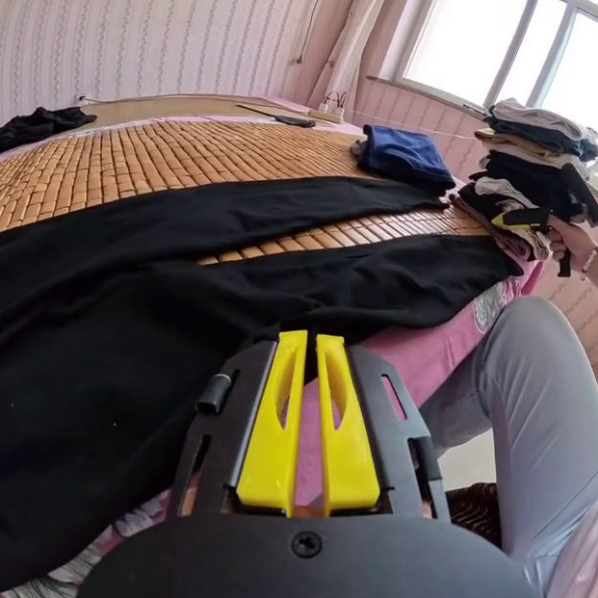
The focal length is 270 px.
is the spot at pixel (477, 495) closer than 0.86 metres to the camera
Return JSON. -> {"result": true}
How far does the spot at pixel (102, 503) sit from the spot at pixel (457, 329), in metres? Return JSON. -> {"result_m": 0.41}
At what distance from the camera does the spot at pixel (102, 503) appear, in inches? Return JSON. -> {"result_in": 4}
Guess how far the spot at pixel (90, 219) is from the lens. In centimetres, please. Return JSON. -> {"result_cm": 27}
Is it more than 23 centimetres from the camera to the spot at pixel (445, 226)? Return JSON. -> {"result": true}
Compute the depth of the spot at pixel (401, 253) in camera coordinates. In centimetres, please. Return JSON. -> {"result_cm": 36}
